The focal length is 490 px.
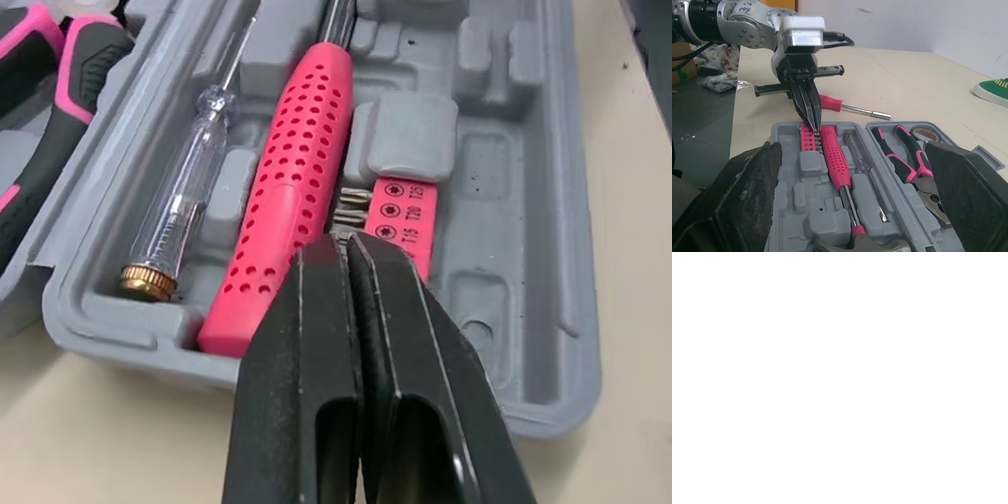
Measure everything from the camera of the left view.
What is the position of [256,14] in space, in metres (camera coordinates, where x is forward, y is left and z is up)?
(0.171, 0.028, 0.083)

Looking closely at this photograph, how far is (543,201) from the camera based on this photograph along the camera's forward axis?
12.3cm

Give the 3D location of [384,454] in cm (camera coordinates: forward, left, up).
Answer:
(6.1, -0.6, -2.5)

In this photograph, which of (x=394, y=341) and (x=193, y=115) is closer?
(x=394, y=341)

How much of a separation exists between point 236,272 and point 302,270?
3.3 cm

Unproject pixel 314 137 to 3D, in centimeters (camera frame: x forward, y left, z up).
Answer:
(13.0, 0.6, 3.0)

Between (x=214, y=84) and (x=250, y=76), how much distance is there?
0.01 metres

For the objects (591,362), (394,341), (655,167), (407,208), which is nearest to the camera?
(394,341)

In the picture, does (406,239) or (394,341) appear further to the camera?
(406,239)

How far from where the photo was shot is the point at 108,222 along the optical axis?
0.12 m

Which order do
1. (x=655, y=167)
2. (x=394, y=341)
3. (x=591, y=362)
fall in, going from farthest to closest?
1. (x=655, y=167)
2. (x=591, y=362)
3. (x=394, y=341)

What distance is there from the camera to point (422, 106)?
134 mm

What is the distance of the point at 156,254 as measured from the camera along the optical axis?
12.1 cm

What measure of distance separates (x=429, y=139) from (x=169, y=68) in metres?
0.08

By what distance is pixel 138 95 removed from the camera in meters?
0.14

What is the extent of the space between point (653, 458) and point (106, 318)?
0.12 metres

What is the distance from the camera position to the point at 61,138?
13.7 cm

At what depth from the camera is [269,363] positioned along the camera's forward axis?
0.203ft

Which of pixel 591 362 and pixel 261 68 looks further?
pixel 261 68

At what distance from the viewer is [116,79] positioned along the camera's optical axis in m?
0.15

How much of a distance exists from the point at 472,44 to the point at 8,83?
0.485 ft

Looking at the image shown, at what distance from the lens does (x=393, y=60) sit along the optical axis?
16.0 centimetres

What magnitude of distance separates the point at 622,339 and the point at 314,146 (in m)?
0.09
